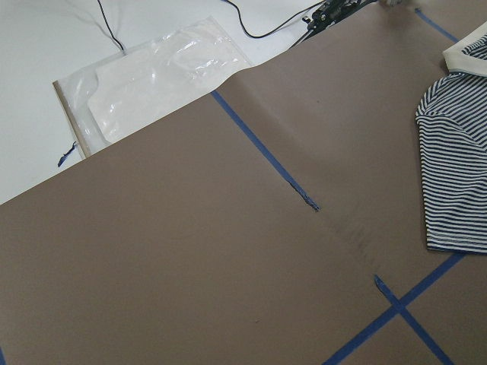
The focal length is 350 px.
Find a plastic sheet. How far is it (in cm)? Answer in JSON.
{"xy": [127, 90], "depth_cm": 70.4}
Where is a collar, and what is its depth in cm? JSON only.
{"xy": [459, 61], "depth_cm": 56.3}
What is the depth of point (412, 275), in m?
0.423
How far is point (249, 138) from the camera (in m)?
0.522
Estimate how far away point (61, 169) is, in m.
0.622
